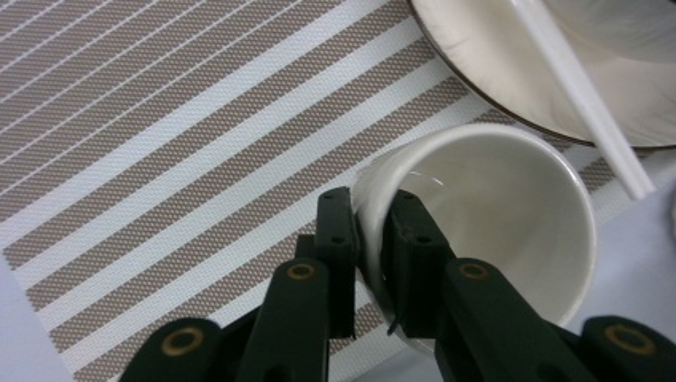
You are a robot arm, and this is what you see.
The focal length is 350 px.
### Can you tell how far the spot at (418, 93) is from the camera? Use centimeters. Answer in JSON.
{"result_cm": 15.8}

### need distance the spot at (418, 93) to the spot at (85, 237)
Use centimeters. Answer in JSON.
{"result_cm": 17.0}

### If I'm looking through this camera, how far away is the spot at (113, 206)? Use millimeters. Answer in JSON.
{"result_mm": 162}

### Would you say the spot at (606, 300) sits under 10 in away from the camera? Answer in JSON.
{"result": true}

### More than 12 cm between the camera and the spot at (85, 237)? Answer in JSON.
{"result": true}

